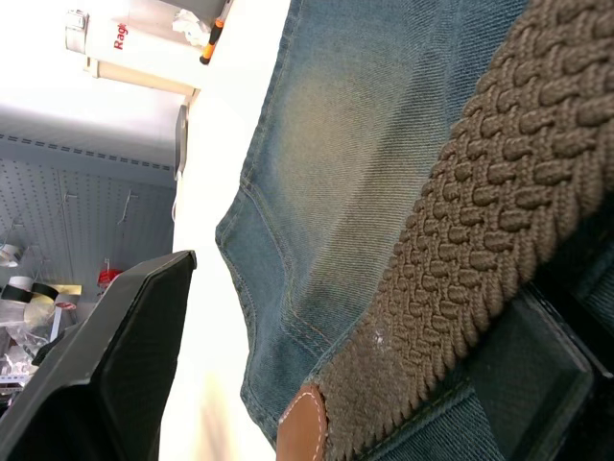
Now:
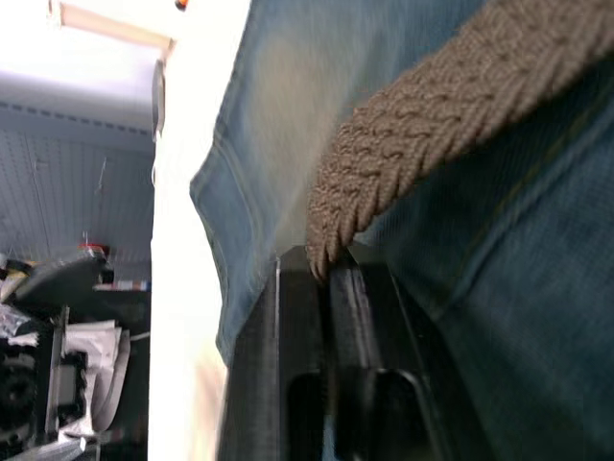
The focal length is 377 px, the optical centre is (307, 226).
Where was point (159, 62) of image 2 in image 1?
[183, 107]
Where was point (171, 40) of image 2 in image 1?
[195, 89]
